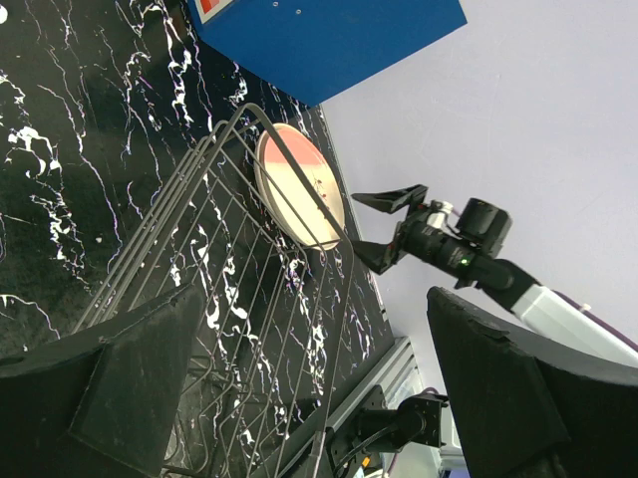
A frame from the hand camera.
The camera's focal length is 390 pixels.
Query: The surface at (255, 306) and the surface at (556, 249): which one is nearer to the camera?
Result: surface at (255, 306)
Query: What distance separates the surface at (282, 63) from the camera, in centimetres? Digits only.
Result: 63
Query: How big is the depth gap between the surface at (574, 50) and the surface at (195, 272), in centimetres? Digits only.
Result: 23
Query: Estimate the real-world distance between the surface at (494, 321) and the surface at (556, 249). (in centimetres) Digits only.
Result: 75
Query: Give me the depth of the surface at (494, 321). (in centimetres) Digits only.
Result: 11
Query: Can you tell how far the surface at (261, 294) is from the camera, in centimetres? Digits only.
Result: 52
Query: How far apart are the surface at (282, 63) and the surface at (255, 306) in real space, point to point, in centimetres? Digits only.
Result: 39
